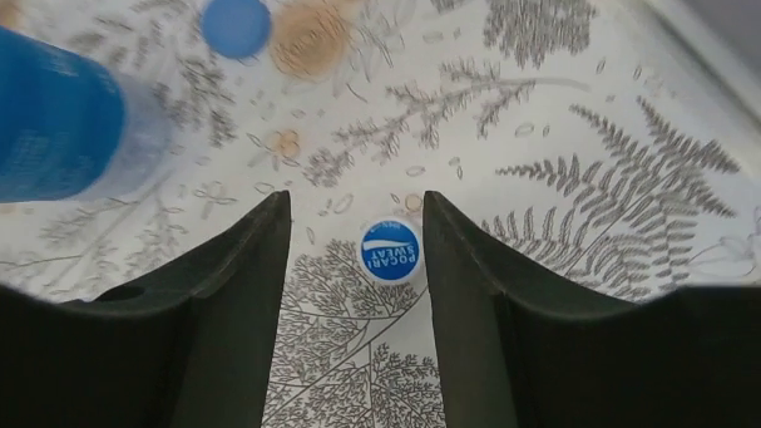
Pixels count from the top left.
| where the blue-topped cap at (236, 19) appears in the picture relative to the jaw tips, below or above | above |
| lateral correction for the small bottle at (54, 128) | left |
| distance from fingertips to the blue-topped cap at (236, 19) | 12.7 cm |
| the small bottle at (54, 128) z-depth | 16.3 cm |
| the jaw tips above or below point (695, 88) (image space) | below |
